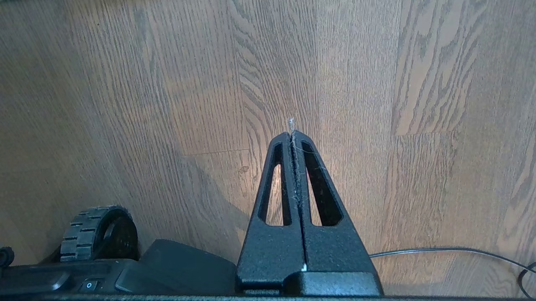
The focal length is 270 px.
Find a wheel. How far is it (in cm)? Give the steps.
Position in the image: (101, 233)
Opposite edges: (64, 234), (136, 232)
Size in the image = sqrt((136 - 64)^2 + (234 - 232)^2) = 72 px
Actual size: about 12.1 cm
Distance from the camera = focal length * actual size / size in the image = 270 * 12.1 / 72 = 45.4 cm
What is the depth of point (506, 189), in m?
0.514
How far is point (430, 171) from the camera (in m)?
0.491
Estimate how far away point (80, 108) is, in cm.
45.4
